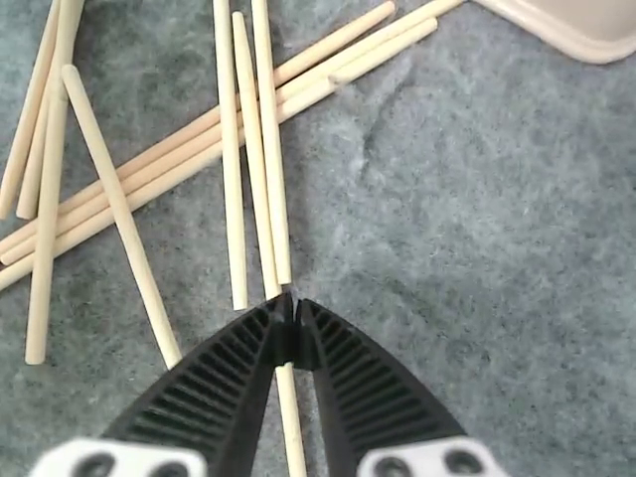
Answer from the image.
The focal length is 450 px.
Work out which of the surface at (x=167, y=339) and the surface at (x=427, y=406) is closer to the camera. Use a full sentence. Of the surface at (x=427, y=406) and the surface at (x=167, y=339), the one nearer the lens is the surface at (x=427, y=406).
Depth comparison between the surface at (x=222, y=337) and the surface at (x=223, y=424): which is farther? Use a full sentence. Of the two, the surface at (x=222, y=337) and the surface at (x=223, y=424), the farther is the surface at (x=222, y=337).
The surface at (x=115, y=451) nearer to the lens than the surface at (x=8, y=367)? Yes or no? Yes.
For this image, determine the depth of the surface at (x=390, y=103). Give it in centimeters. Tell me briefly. The depth of the surface at (x=390, y=103) is 16.3 cm.
